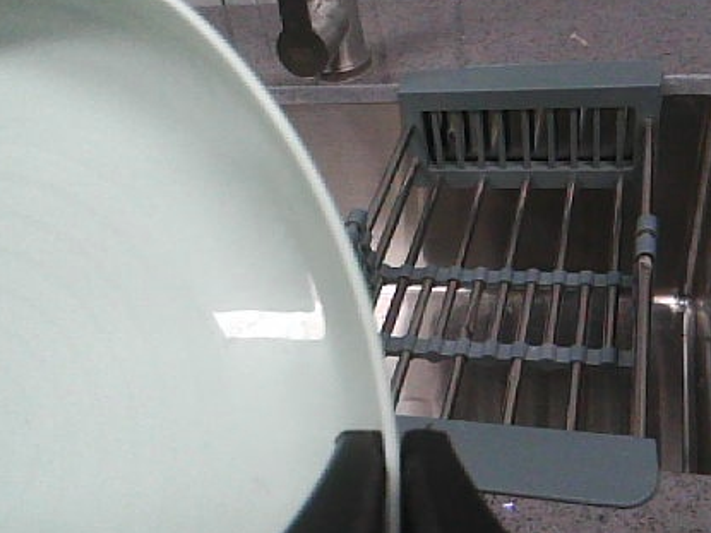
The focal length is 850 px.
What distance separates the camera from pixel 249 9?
2.754 feet

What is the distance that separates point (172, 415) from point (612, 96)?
1.701 feet

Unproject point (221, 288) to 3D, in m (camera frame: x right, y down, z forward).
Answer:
(-0.025, 0.004, 0.160)

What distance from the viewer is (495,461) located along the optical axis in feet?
1.183

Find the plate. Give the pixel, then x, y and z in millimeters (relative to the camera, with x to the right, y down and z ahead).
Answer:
(72, 326), at (-54, 11, 164)

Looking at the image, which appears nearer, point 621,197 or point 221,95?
point 221,95

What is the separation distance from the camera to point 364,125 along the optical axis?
27.26 inches

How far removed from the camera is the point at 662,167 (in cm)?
62.1

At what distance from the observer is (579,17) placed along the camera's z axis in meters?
0.698

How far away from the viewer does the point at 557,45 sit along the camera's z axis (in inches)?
26.31

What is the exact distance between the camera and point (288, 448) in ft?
0.499

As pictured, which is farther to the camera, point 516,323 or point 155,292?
point 516,323

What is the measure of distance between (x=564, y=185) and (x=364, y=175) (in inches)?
6.32

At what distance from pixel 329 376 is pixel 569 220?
49.3 centimetres

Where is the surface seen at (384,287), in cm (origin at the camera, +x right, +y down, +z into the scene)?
(2.0, 1.5, 59.5)

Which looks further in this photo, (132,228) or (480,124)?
(480,124)

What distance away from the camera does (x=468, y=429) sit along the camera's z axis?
0.378 m

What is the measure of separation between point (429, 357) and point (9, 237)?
38.9cm
